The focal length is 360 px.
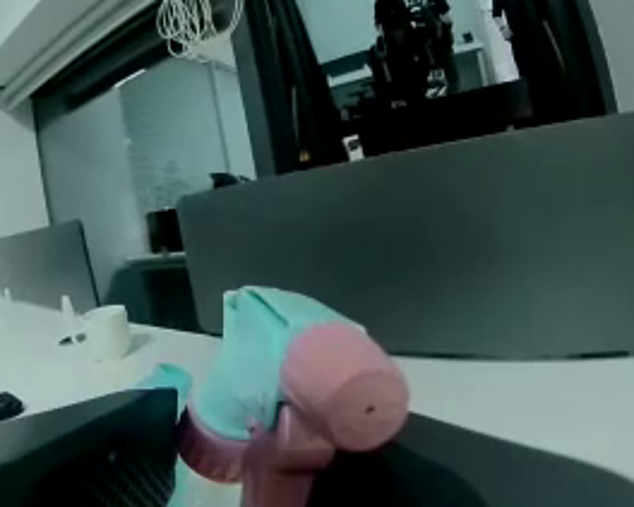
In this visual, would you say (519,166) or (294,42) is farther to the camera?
(294,42)

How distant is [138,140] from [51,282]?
2.576ft

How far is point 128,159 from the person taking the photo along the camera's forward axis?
1.414 meters

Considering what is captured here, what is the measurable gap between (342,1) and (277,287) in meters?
0.945

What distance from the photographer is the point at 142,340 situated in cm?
62.8

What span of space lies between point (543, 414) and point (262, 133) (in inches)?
31.52

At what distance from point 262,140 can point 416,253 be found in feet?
1.965

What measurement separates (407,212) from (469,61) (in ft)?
2.531

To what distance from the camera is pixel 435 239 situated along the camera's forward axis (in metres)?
0.404

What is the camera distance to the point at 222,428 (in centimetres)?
9.2

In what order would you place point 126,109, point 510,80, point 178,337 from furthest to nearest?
point 126,109 > point 510,80 > point 178,337

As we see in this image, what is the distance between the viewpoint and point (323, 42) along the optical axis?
1.040 m

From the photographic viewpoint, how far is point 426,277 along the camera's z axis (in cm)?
42.0

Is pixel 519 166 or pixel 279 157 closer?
pixel 519 166

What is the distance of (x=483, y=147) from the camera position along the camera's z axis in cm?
35.9

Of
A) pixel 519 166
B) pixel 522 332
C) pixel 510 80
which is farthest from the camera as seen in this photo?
pixel 510 80

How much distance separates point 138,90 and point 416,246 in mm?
1398

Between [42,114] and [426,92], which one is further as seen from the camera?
[42,114]

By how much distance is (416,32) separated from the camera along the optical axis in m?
0.936

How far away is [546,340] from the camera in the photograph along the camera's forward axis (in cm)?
38.2

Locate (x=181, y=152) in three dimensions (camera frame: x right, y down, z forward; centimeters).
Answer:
(-51.4, -38.9, 129.1)

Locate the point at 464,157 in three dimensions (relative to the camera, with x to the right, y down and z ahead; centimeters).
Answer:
(15.5, -9.6, 36.9)

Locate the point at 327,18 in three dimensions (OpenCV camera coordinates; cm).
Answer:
(6.2, -72.5, 100.8)
